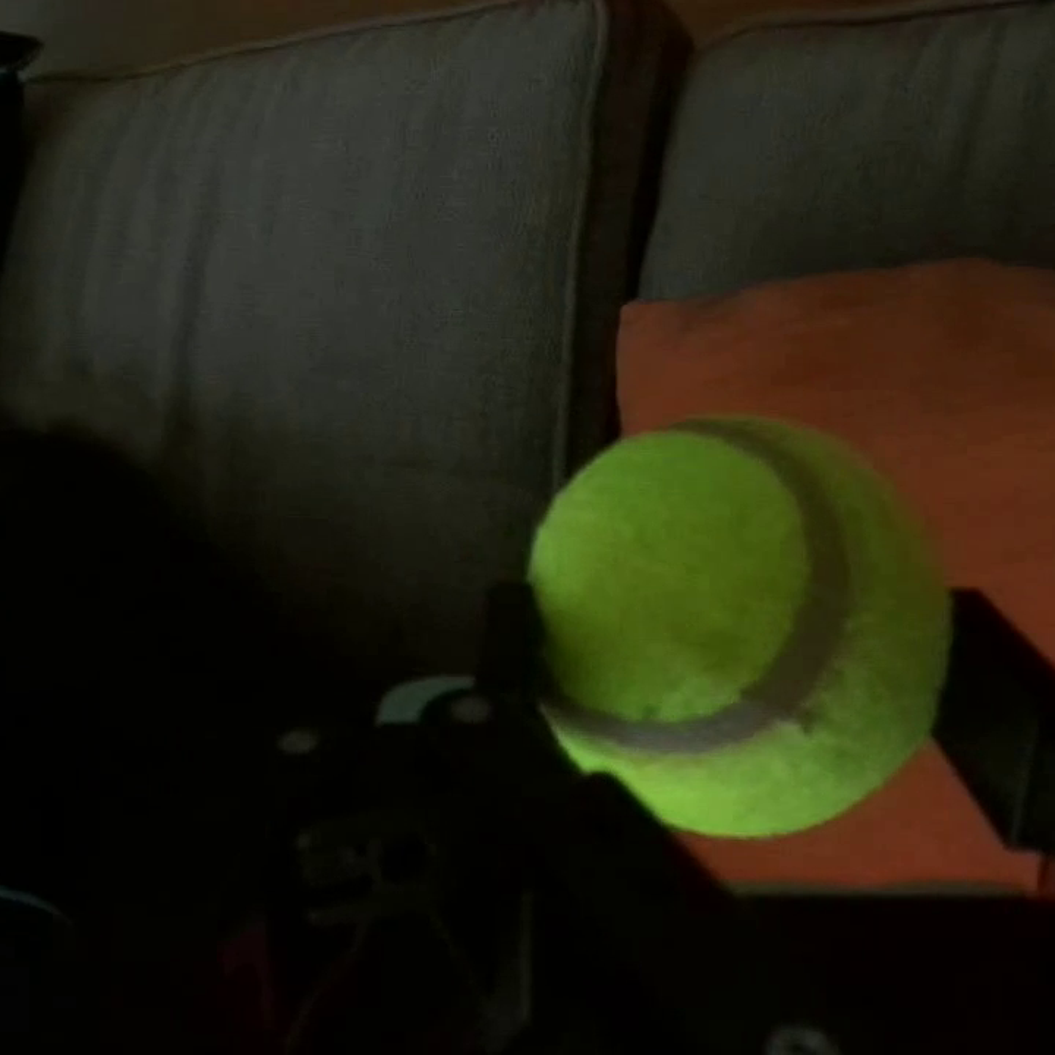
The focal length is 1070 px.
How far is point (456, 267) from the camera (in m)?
0.549
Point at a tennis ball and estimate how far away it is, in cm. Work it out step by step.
Location: (733, 576)
Endpoints: (719, 418), (766, 834)
Span in pixels = √((766 − 719)² + (834 − 418)²) = 419 px
Physical span ≈ 6.0 cm
Depth = focal length × physical span / span in pixels = 1070 × 6.0 / 419 = 15.3 cm
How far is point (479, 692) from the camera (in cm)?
12.6
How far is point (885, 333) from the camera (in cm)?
32.8
